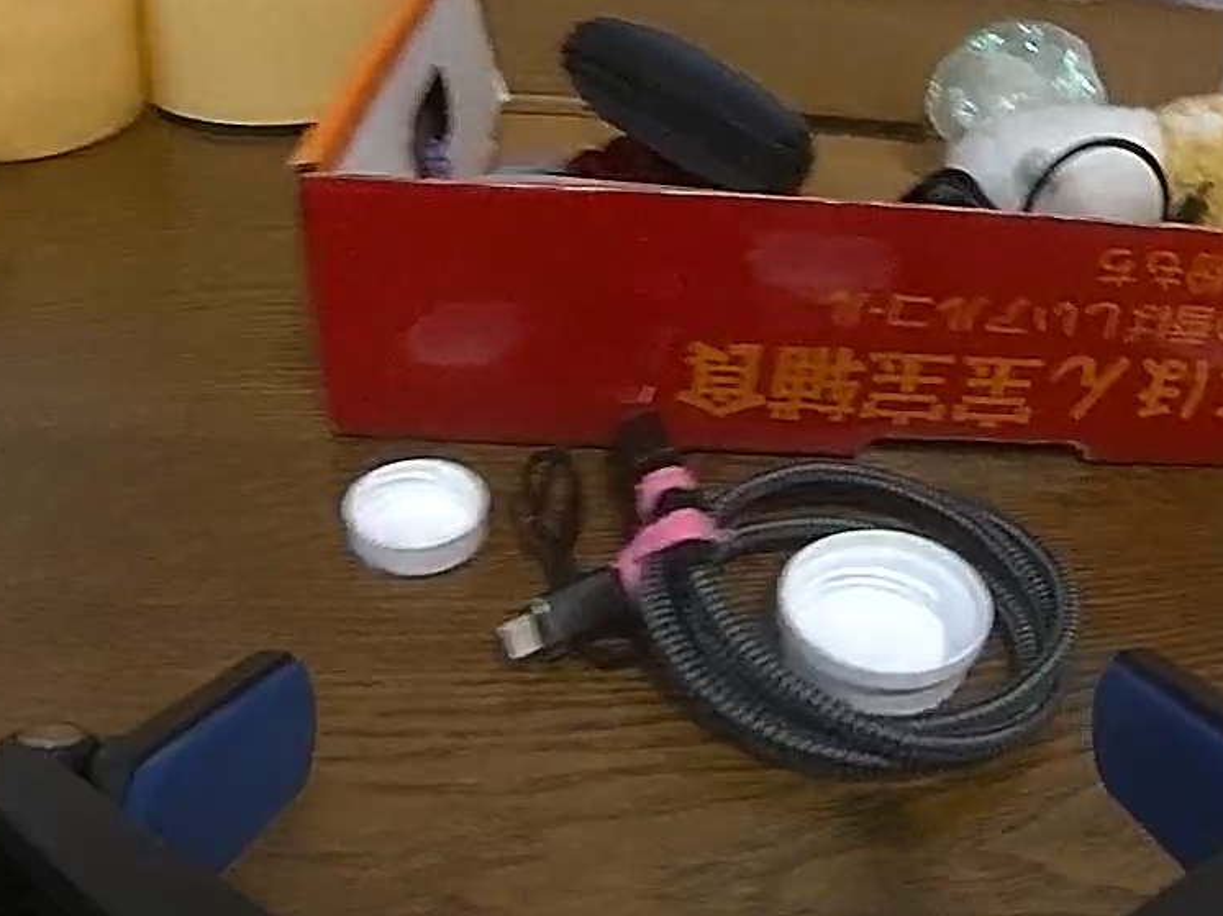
**Moving sideways, through which edge could the white cap at [417, 518] leave the frame only after the longer trip: right or left?
Options: right | left**
right

**For the white cap at [417, 518] to come early in a sideways sweep across the picture, which side should the sweep start on, left or right?
Options: right | left**
left

